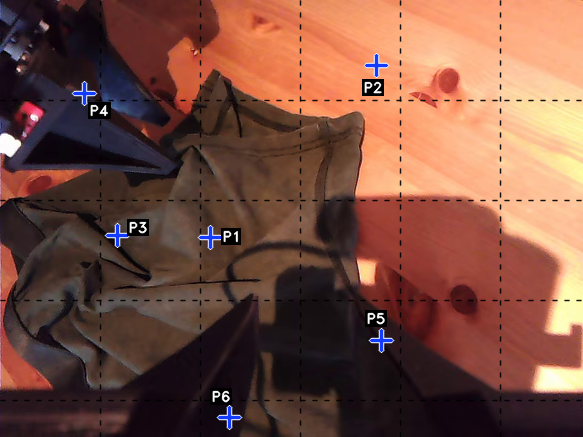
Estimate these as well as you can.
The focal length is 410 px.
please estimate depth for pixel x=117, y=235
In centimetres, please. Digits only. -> 28.6
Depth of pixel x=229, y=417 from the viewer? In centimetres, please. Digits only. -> 9.8
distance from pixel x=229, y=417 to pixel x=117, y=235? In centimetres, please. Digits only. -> 21.9
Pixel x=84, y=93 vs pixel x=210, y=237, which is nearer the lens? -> pixel x=84, y=93
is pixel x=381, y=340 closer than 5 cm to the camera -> No
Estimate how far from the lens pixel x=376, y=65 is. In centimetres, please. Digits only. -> 27.0
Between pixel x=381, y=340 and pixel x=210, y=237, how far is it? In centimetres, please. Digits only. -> 17.5
